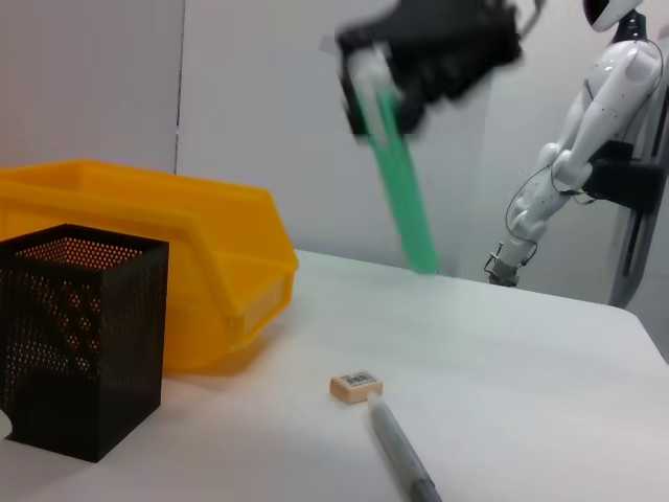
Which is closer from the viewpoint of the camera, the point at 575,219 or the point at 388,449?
the point at 388,449

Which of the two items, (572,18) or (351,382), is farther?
(572,18)

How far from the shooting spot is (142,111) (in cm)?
77.9

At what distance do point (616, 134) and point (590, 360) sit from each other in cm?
146.6

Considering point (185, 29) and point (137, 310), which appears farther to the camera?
point (185, 29)

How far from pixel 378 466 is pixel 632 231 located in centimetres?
184.7

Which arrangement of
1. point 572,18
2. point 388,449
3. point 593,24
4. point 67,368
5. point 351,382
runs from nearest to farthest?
point 67,368
point 388,449
point 351,382
point 593,24
point 572,18

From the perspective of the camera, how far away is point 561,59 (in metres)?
2.417

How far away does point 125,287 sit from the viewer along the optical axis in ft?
1.133

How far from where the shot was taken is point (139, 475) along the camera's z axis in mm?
345

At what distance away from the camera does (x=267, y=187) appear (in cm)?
87.2

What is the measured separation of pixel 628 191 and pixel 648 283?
0.286m

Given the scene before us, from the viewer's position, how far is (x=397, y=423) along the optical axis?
41.0 centimetres

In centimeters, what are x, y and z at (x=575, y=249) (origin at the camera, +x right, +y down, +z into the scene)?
(96.9, -1.7, 250.4)

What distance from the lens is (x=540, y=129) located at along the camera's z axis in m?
2.486

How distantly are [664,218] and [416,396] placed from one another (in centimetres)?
169.9

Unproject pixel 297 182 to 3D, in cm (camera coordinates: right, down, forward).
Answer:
(-4.1, -9.7, 86.4)

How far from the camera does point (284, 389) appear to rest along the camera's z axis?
459mm

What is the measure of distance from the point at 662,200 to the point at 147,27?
5.379 ft

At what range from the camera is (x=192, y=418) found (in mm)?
406

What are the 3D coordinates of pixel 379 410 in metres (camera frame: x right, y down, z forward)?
(0.035, 0.104, 0.422)

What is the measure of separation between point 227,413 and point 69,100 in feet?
1.289

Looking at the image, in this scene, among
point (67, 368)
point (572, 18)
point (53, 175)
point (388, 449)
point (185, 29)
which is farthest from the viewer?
point (572, 18)
